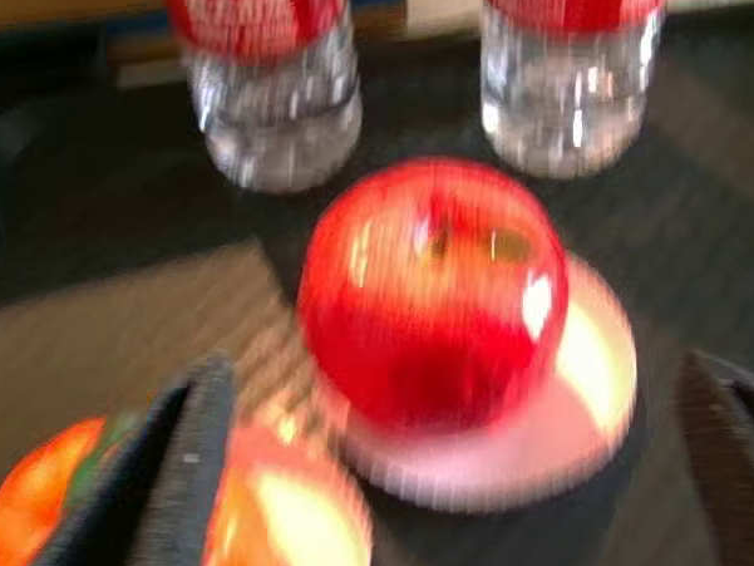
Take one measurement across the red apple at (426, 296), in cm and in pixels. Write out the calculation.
True span ≈ 7.8 cm
Edge pixels: (299, 296), (566, 296)
Span in the image = 566 − 299 = 267 px
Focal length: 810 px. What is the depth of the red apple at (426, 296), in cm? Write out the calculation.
Depth = focal length × true span ÷ span in the image = 810 × 7.8 ÷ 267 = 23.7 cm
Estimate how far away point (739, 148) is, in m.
0.333
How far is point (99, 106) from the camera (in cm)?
38.0
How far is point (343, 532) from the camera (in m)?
0.249
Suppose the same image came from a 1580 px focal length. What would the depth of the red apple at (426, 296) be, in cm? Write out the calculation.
Depth = focal length × true span ÷ span in the image = 1580 × 7.8 ÷ 267 = 46.2 cm
